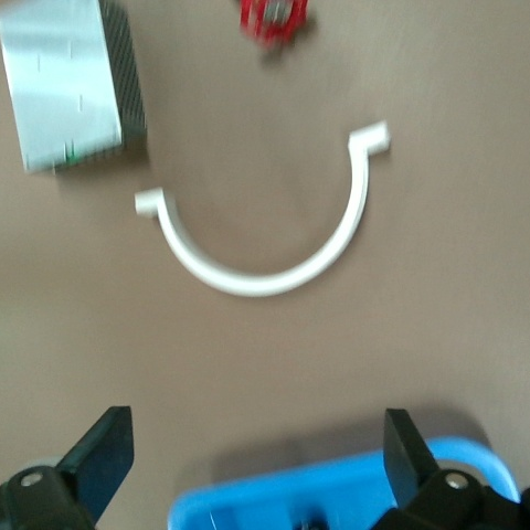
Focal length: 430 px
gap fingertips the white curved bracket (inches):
8.1
